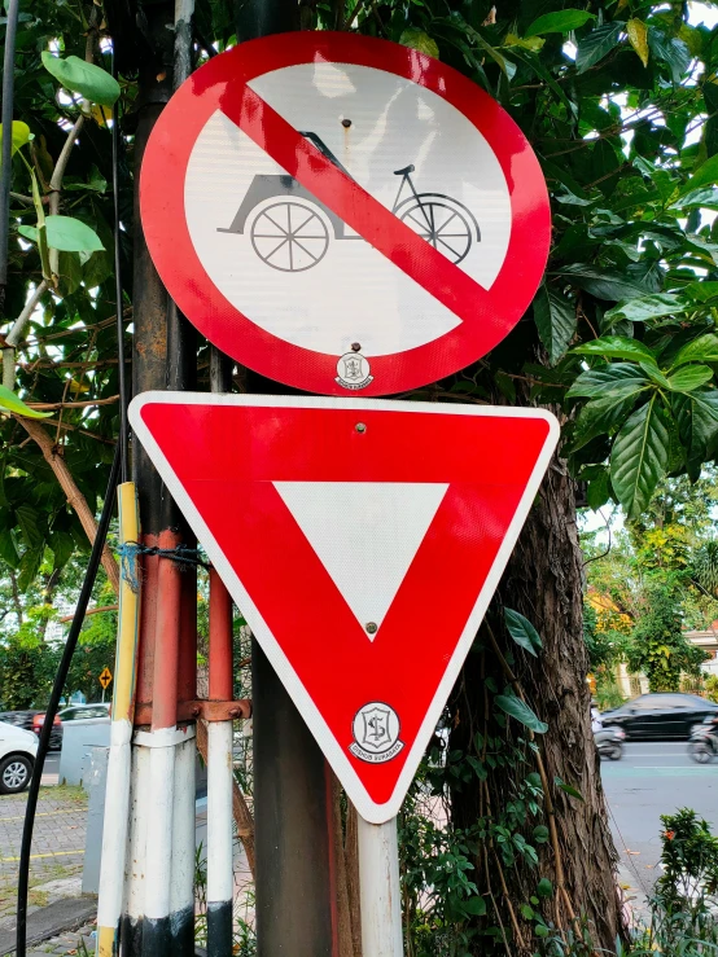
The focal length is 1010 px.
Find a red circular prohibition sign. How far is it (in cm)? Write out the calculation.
Position in the image: (350, 206)
Edge pixels: (152, 136), (533, 292)
Apparent size = √((533 − 152)² + (292 − 136)²) = 412 px
Real size ≈ 60.0 cm
Distance from the camera = focal length × real size / apparent size = 1010 × 60.0 / 412 = 147.1 cm
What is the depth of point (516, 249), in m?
1.50
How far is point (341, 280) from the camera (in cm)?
142.9
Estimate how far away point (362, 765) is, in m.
1.24
